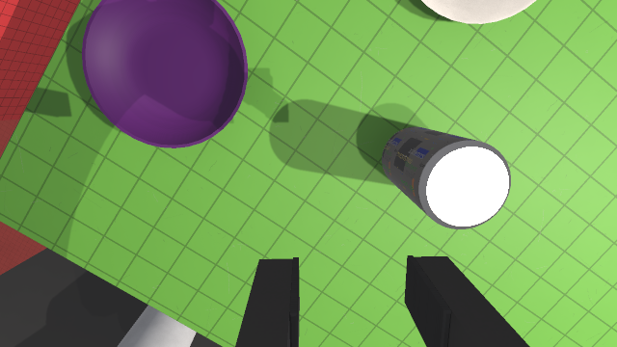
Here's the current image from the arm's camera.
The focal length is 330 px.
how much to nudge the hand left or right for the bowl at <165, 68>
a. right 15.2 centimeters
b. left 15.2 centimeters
b. left 15.2 centimeters
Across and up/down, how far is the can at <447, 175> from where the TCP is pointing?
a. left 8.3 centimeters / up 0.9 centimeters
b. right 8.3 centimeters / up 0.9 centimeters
b. right 8.3 centimeters / up 0.9 centimeters
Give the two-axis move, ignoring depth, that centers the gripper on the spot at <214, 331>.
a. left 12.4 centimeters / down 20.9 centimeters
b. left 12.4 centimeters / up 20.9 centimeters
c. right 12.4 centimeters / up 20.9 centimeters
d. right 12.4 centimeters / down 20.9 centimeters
a. left 12.4 centimeters / down 20.9 centimeters
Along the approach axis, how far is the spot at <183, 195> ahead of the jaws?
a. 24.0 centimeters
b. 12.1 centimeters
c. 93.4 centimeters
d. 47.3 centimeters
a. 24.0 centimeters
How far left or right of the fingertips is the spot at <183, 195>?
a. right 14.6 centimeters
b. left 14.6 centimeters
b. left 14.6 centimeters
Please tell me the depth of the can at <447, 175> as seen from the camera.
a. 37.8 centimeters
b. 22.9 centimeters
b. 22.9 centimeters
